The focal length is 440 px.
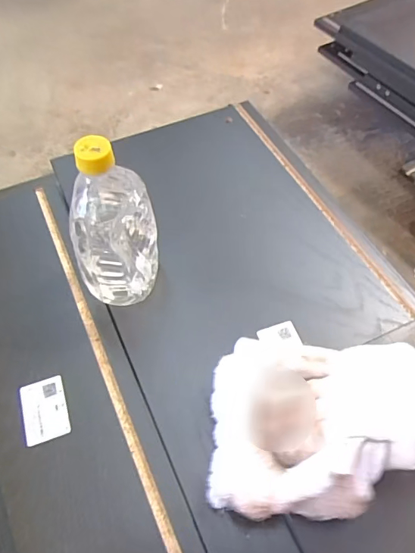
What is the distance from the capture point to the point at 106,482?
400 millimetres

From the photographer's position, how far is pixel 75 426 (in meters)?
0.419

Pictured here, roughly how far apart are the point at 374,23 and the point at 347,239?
2.581 ft

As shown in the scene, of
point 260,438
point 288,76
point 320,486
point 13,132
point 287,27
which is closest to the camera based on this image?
point 320,486

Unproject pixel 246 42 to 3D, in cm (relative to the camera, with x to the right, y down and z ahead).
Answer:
(13.1, -78.5, 146.0)

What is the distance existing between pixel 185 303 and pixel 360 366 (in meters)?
0.194

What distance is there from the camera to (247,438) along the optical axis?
1.232 ft

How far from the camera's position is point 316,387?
0.392 metres

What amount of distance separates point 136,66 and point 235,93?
34.3 centimetres

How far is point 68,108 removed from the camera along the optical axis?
1319 mm

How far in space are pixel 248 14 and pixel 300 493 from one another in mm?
1638

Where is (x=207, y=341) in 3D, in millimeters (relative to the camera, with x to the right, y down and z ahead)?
(0, 69, 463)

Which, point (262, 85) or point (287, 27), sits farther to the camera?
point (287, 27)

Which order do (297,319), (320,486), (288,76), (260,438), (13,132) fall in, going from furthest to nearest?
1. (288,76)
2. (13,132)
3. (297,319)
4. (260,438)
5. (320,486)

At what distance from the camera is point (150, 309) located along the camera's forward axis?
47.7cm

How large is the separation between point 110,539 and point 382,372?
27.3 cm

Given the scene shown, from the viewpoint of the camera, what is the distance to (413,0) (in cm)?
114.4

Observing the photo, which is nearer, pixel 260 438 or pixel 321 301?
pixel 260 438

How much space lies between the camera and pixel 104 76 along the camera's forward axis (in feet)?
4.563

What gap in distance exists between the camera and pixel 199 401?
1.428 ft

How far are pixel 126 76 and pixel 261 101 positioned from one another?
0.438 metres

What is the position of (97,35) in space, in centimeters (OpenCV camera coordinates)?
(-37.1, -80.9, 146.6)
